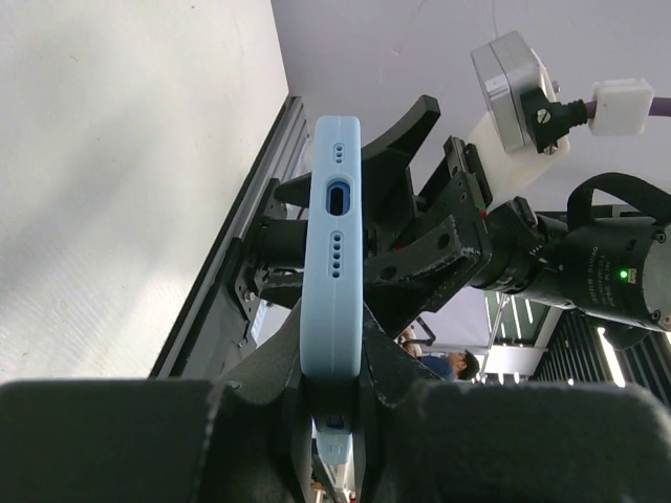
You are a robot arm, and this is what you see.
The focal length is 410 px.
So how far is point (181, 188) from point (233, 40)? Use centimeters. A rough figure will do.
approximately 20 cm
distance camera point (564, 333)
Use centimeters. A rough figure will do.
approximately 476 cm
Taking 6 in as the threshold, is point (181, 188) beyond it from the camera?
yes
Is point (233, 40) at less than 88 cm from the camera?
yes
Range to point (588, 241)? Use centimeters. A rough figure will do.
approximately 22 cm
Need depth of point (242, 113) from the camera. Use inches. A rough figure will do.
approximately 19 in
